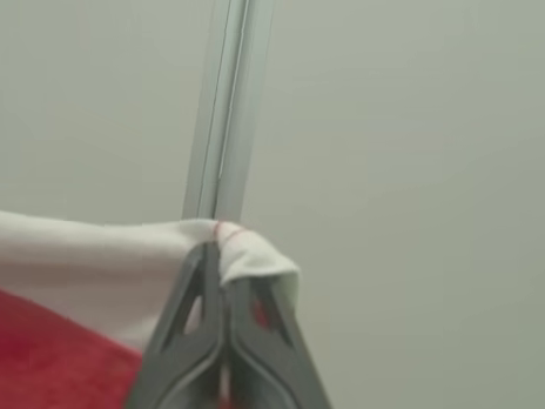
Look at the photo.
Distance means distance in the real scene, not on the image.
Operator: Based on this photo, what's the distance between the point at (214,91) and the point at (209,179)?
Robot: 0.107 m
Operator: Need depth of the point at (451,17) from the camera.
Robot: 0.661 m
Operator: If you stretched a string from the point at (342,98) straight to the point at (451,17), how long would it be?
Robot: 0.147 m
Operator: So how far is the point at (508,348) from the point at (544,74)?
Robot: 0.294 m
